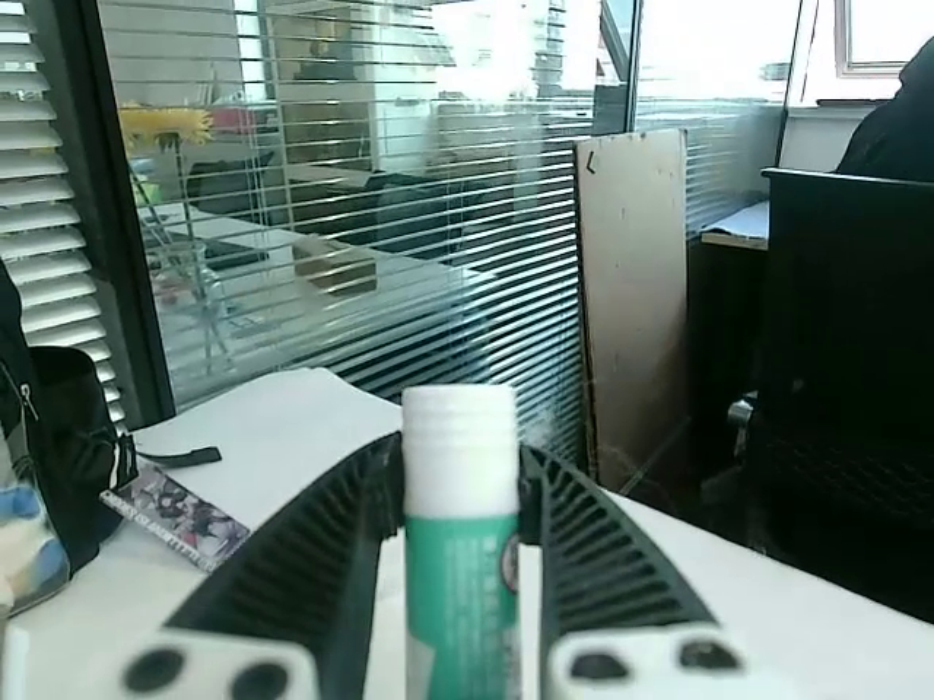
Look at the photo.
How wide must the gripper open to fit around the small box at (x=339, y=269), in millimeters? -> Best guess: 68 millimeters.
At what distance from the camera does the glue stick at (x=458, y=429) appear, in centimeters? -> Close to 12 centimeters.
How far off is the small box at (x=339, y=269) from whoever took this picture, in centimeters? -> Estimated at 89 centimeters.
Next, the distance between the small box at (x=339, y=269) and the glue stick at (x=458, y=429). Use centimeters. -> ~80 centimeters
